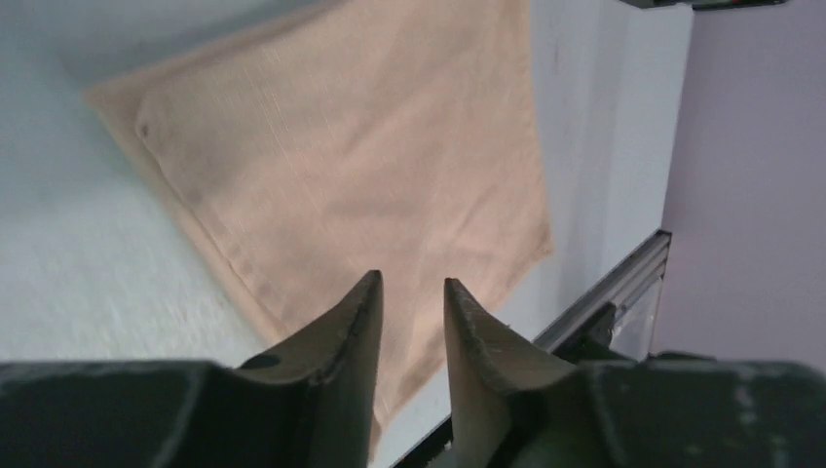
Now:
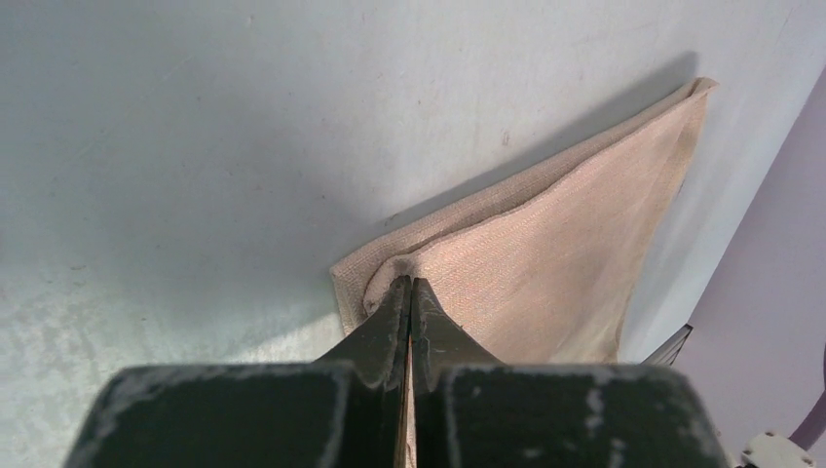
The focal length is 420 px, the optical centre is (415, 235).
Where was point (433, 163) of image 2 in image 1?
out of view
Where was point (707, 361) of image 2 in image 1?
[695, 264]
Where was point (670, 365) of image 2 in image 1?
[662, 279]
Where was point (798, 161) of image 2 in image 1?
[717, 37]
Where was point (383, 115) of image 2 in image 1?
out of view
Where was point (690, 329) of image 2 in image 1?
[668, 235]
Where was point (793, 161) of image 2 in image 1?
[712, 38]
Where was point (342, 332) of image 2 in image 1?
[129, 165]
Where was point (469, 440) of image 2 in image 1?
on the gripper
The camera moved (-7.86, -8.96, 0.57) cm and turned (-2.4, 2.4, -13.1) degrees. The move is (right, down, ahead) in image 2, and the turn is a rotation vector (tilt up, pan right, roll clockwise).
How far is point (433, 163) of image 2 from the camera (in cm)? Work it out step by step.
Match in image 1: out of view, so can't triangulate
Depth by eye ≈ 13.6 cm
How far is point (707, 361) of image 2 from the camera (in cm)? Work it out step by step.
Match in image 1: (695, 264)
Lens distortion: small
With the camera's turn undone = (695, 264) rotated by (2.4, -2.4, 13.1) degrees = (658, 305)
Shift in y = 305 − 361 = -56 px
Pixels from centre = 305 − 235 = 70 px
Depth = (focal length × move down − pixels from centre × move ahead) / shift = (420 × (-8.96) − 70 × 0.57) / (-56) = (-3763.2 − 39.9) / (-56) = -3803.1 / (-56) = 67.9 cm
